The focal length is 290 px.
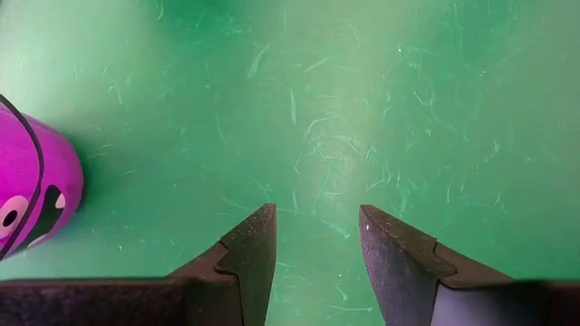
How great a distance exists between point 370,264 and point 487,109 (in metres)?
0.29

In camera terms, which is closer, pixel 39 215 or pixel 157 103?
pixel 39 215

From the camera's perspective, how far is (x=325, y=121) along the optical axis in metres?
0.29

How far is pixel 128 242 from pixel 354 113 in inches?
9.97

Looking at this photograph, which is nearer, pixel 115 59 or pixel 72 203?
pixel 72 203

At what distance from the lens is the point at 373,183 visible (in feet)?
0.96

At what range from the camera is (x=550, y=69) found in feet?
1.02

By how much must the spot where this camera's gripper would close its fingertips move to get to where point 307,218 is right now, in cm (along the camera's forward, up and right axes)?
(17.7, -3.2, 0.5)

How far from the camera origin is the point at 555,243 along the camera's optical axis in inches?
11.64

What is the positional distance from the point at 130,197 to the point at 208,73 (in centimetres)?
14.3

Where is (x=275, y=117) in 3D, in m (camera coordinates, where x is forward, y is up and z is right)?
(0.293, 0.049, -0.017)

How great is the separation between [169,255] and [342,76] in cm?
24.4

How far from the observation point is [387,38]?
305 millimetres

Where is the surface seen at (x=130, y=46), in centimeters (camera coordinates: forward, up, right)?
(29.2, 12.0, -16.3)

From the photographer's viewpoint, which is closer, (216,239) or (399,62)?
(216,239)

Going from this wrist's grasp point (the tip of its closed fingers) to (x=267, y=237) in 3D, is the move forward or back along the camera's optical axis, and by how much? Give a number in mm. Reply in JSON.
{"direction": "back", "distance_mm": 26}

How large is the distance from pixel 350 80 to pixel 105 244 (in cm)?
28.8

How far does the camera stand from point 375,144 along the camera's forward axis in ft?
0.97

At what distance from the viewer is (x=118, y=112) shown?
0.29m

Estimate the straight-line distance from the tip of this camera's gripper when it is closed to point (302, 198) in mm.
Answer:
179

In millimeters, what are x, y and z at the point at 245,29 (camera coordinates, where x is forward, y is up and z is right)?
(299, 140, -48)

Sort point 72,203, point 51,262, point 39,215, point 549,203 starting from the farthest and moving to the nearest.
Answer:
point 549,203
point 51,262
point 72,203
point 39,215

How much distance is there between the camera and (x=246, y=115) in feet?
0.96

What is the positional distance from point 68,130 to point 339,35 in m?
0.28

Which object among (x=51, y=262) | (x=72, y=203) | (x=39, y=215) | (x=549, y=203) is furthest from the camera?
(x=549, y=203)

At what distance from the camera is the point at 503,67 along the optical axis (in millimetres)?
308

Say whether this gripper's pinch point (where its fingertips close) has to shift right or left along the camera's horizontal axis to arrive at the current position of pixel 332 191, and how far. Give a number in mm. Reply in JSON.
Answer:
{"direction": "right", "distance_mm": 29}
